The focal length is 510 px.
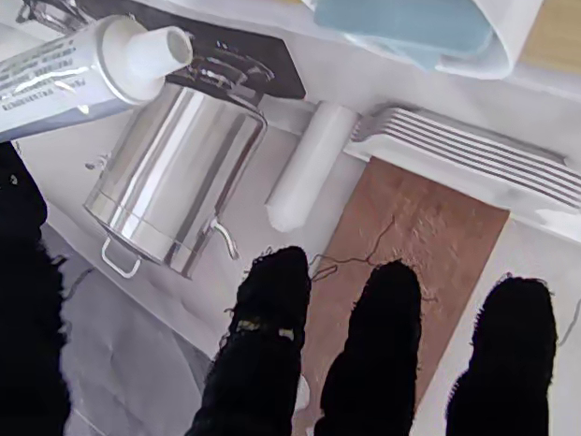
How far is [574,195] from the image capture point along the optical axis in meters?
0.468

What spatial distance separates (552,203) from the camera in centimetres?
47.5

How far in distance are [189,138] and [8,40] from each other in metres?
0.554

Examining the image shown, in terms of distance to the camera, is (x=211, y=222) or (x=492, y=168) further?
(x=211, y=222)

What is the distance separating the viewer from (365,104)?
606 mm

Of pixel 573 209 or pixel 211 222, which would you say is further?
pixel 211 222

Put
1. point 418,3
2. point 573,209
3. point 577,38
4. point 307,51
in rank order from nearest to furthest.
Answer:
point 418,3 → point 577,38 → point 573,209 → point 307,51

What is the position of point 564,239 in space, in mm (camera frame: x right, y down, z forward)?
(268, 20, 483)

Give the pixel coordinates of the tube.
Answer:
(36, 82)

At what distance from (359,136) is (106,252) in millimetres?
426

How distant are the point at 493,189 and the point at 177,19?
0.561 metres

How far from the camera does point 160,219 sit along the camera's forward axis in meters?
0.719

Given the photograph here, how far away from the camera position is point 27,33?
99.4cm

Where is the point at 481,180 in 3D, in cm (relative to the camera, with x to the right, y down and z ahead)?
(19.6, -3.9, 51.1)

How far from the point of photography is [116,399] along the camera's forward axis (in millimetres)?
721

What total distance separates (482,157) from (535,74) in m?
0.095

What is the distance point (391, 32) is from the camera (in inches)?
8.00

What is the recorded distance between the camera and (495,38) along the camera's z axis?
17.3cm
